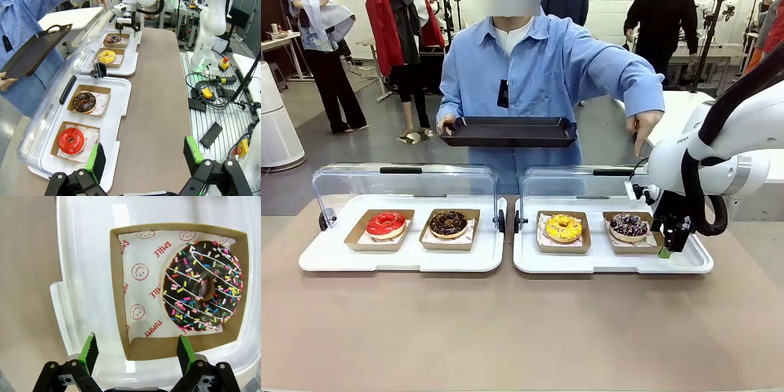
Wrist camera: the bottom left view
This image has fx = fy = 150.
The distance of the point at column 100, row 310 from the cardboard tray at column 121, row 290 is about 3.8 cm.
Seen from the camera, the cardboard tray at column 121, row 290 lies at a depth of 14.8 cm.
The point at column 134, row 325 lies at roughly 17.1 cm from the camera.
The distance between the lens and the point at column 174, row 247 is 14.8 cm.
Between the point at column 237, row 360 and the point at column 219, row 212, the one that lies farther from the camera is the point at column 237, row 360.
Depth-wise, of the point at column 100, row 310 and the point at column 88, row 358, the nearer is the point at column 88, row 358.
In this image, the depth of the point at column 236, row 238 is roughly 12.4 cm.
